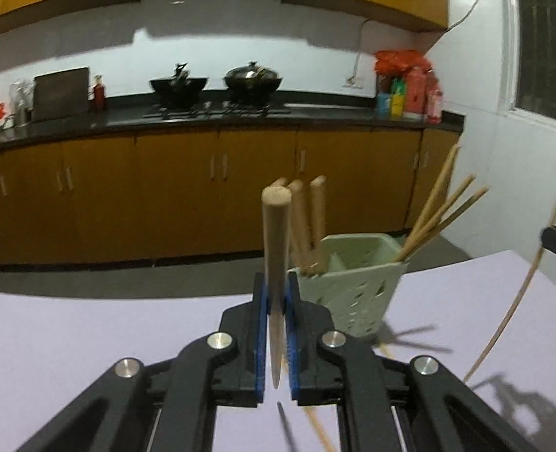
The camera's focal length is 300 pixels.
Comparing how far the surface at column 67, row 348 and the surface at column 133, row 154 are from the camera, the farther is the surface at column 133, row 154.
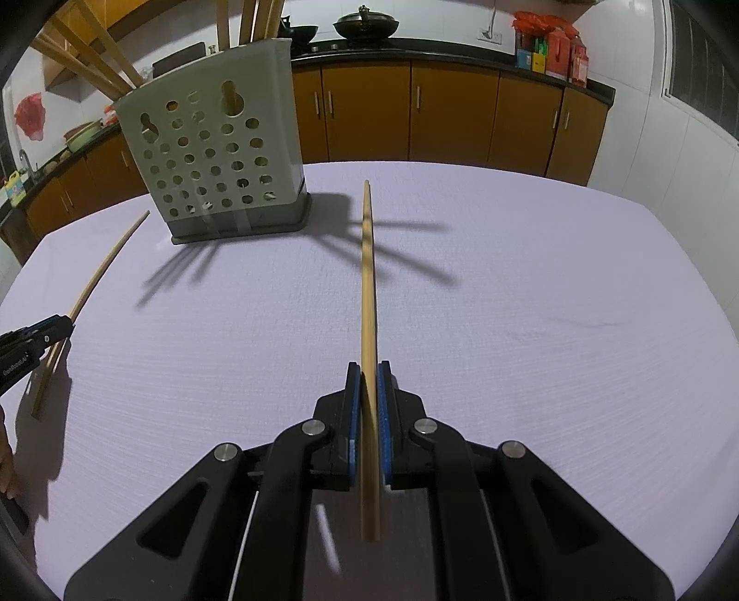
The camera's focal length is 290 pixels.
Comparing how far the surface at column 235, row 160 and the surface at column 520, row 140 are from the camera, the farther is the surface at column 520, row 140.
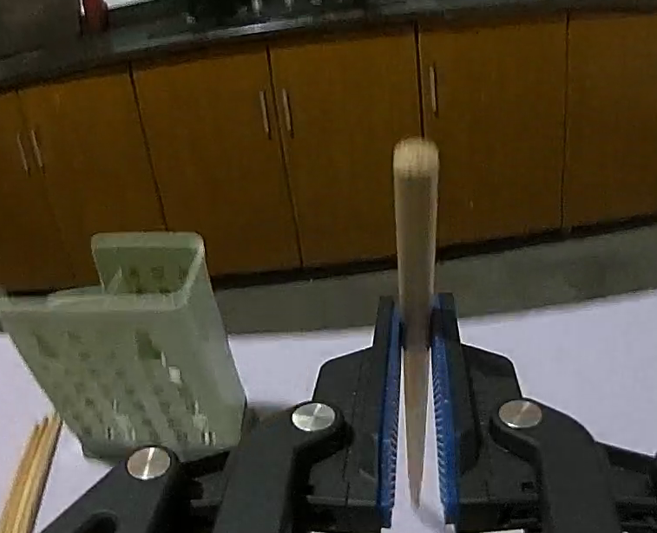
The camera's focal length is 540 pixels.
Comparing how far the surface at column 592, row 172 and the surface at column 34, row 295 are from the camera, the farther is the surface at column 34, row 295.
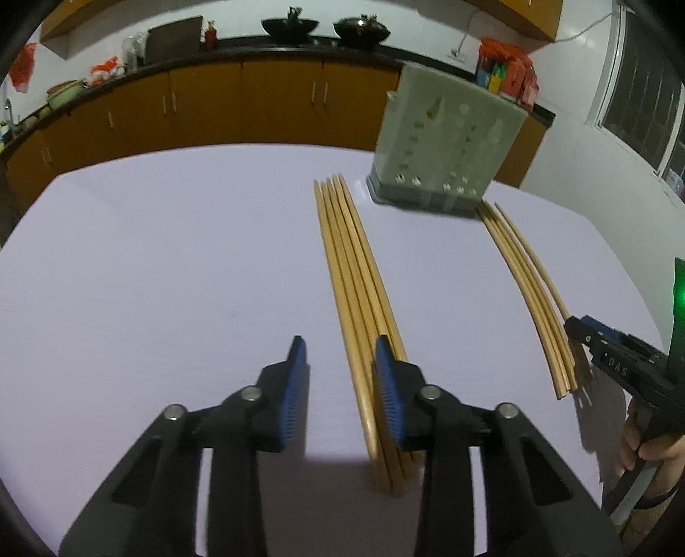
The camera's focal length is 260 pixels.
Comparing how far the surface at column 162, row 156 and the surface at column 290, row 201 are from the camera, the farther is the surface at column 162, row 156.
